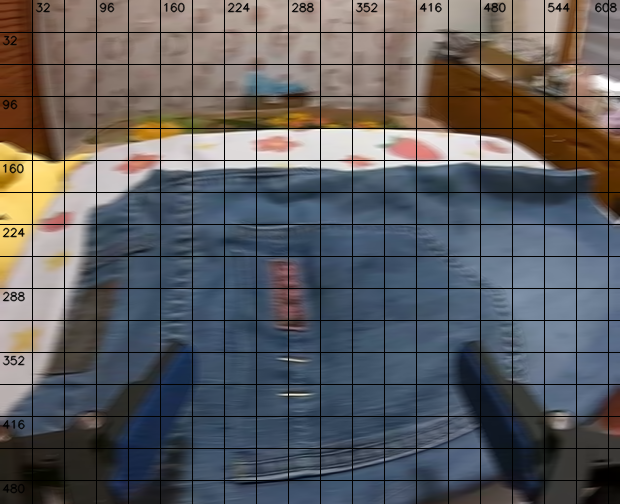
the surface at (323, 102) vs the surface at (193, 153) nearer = the surface at (193, 153)
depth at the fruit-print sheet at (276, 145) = 41 centimeters
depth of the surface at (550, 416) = 7 centimeters
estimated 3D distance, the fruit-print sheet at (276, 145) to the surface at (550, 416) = 40 centimeters
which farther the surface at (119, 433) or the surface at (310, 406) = the surface at (310, 406)
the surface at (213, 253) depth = 20 centimeters
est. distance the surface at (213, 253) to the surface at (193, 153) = 23 centimeters
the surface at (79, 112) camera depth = 167 centimeters
